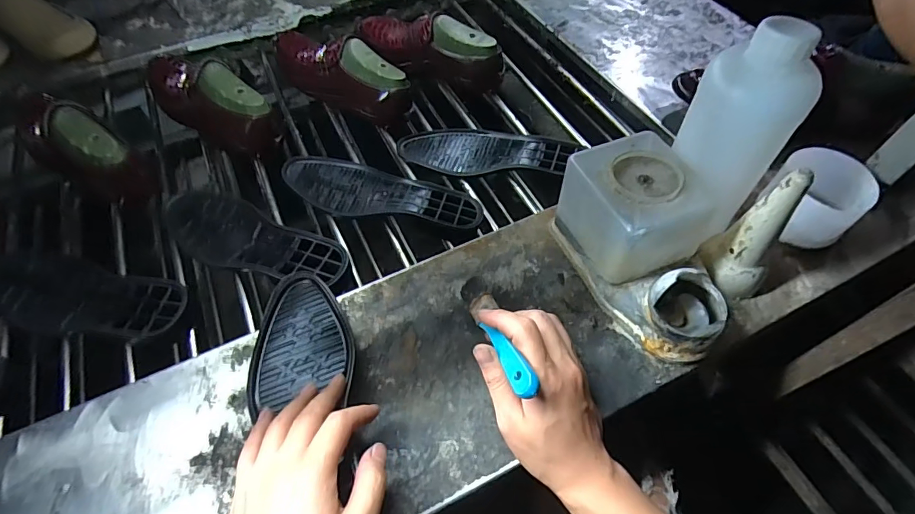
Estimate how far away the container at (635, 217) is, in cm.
45.4
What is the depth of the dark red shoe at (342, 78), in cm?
73.2
